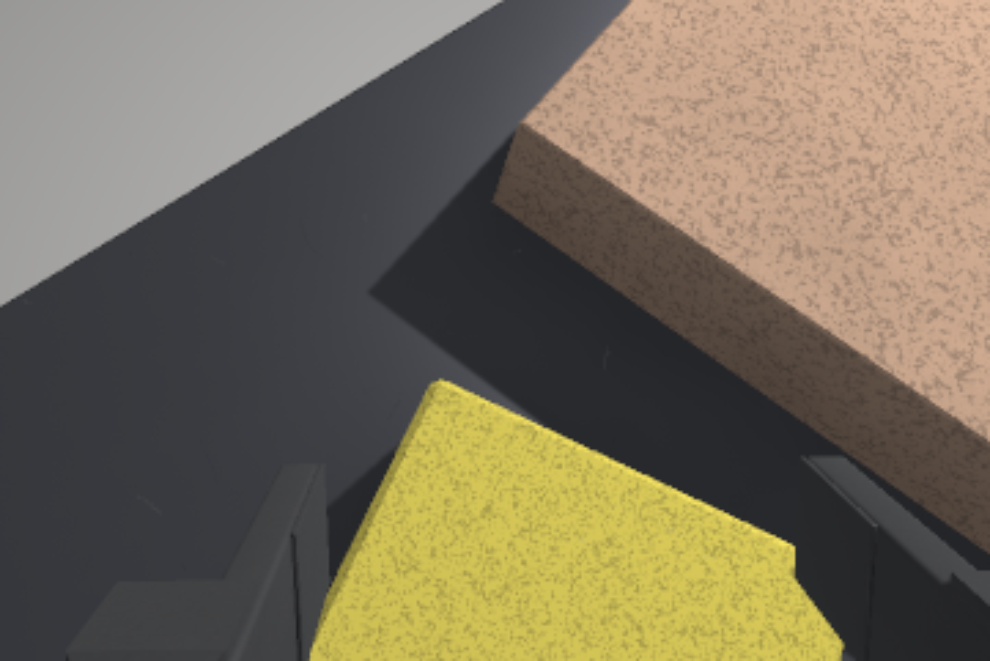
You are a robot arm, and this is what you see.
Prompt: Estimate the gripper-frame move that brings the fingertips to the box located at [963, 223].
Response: 11.7 centimetres right, 4.0 centimetres up, 9.6 centimetres forward

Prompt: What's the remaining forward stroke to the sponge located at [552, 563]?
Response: 3.6 centimetres

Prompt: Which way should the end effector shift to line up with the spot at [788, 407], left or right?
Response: right

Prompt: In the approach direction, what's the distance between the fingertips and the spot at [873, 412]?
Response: 8.0 centimetres

